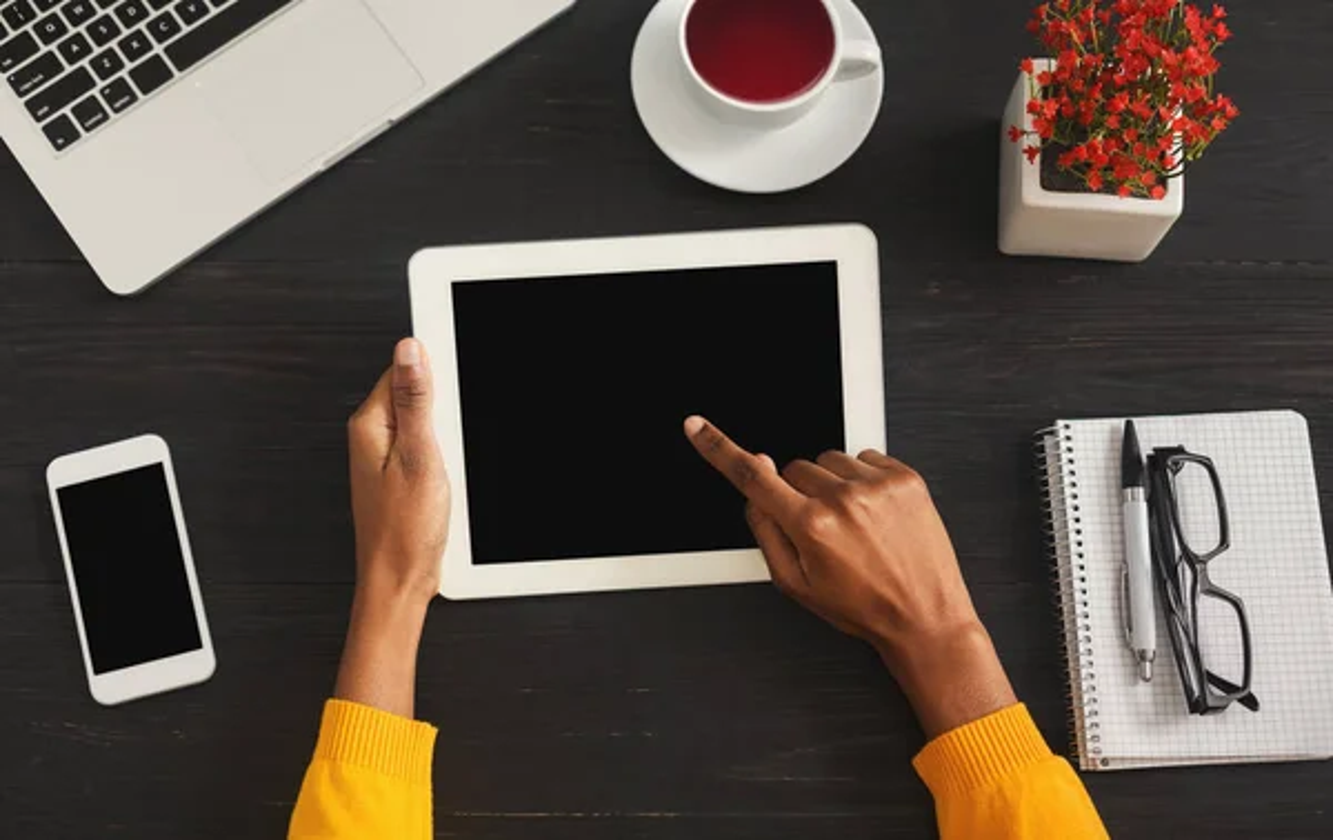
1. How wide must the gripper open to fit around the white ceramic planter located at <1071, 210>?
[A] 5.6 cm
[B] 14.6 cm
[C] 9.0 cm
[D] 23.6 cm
C
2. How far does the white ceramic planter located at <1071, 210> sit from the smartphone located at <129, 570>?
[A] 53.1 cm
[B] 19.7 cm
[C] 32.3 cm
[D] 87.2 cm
A
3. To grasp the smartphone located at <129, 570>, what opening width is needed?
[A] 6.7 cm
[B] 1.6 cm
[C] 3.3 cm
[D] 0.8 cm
A
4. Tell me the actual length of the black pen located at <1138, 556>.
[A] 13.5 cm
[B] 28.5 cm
A
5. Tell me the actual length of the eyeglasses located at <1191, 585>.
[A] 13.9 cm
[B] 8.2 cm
A
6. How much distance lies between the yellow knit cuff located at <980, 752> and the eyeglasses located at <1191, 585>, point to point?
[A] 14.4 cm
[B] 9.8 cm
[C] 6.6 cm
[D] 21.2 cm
A
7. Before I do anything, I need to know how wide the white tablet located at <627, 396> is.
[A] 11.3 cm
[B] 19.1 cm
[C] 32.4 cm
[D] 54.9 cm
B
